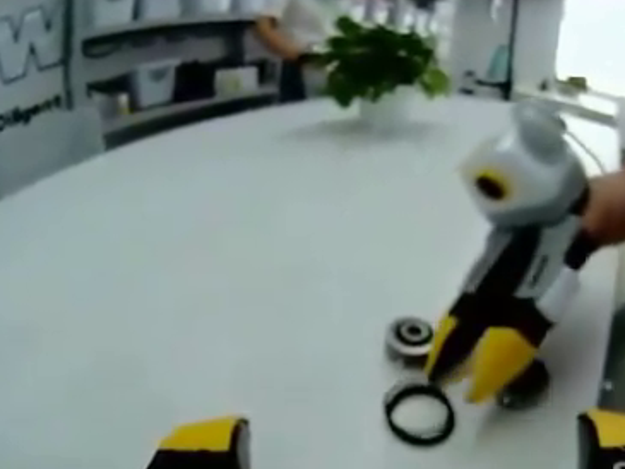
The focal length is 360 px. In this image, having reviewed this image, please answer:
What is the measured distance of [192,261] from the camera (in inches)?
15.87

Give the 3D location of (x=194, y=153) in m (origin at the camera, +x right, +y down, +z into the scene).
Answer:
(-0.284, -0.187, 0.810)

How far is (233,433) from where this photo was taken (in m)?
0.097

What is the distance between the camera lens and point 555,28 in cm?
351.3

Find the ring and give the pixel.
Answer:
(389,415)

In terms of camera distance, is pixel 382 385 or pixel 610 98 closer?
pixel 382 385

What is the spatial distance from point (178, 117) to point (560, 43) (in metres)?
4.654

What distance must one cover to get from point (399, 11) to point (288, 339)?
3743 mm

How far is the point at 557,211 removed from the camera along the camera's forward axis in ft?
0.643

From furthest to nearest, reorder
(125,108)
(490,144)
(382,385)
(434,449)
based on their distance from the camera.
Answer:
(125,108), (382,385), (490,144), (434,449)

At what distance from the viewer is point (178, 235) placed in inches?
18.10

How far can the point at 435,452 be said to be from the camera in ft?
0.606

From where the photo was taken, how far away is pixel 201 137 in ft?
3.118

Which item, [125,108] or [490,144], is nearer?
[490,144]

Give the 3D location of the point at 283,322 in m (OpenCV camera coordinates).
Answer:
(-0.027, 0.074, 0.305)

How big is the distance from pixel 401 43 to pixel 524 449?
0.859 meters

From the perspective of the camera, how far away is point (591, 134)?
3.529 feet

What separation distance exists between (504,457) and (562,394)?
2.98 inches
